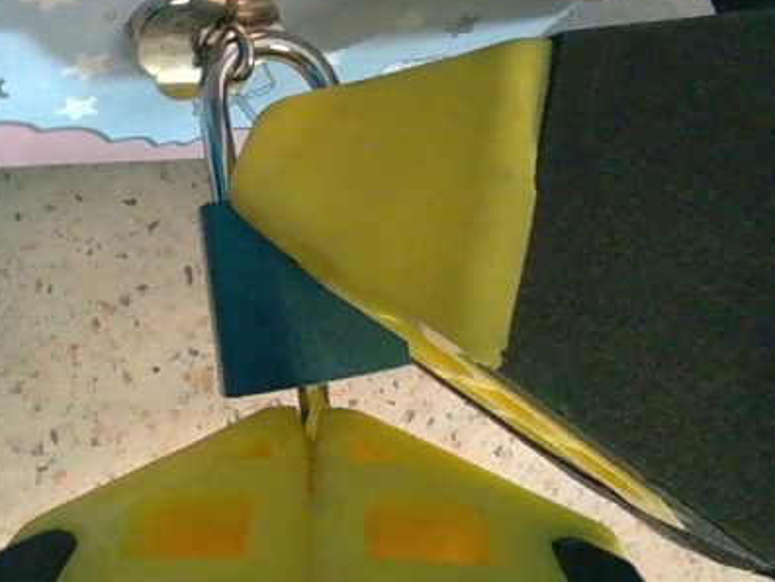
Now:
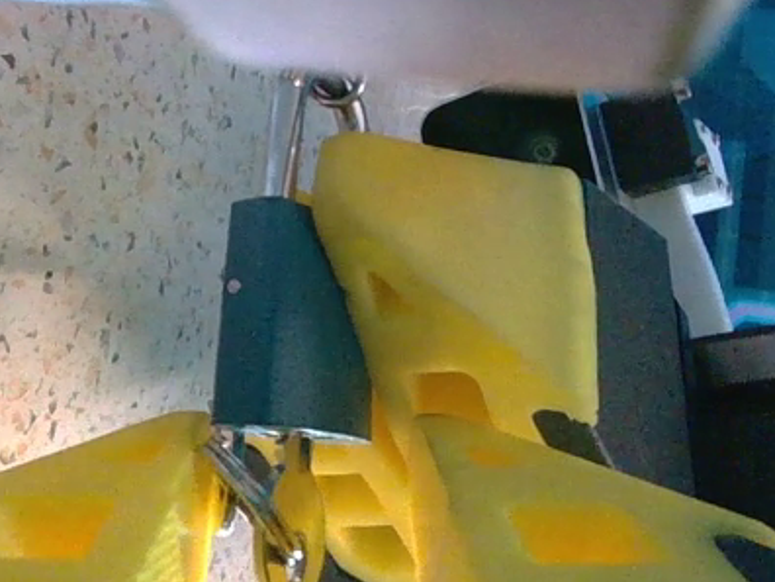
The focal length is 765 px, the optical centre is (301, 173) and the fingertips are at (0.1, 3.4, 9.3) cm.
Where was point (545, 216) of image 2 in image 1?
[473, 123]
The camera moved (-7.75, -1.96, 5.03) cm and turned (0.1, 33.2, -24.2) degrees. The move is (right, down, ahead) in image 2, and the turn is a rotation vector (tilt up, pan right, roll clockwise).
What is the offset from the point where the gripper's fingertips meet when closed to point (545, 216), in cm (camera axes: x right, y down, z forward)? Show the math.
Same point in image 1: (473, 123)
Lens distortion: small
With the camera's turn undone = (473, 123) rotated by (-0.1, -33.2, 24.2) degrees = (34, 103)
Disparity in x = 34 - 545 = -511 px
Pixels from centre = 34 - 301 = -267 px
Depth = (focal length × move right - pixels from centre × move ahead) / disparity = (765 × (-7.75) - (-267) × 5.03) / (-511) = (-5928.75 - (-1343.01)) / (-511) = -4585.74 / (-511) = 9.0 cm
Right of the camera = (x - centre x) × depth / focal length = (545 - 301) × 9.0 / 765 = 2.9 cm
Down from the camera = (y - centre y) × depth / focal length = (216 - 173) × 9.0 / 765 = 0.5 cm
Offset = (right, down, depth) - fingertips = (2.9, 0.5, 9.0) - (0.1, 3.4, 9.3) = (2.8, -2.9, -0.3) cm
Would closing now pinch that exact spot? no
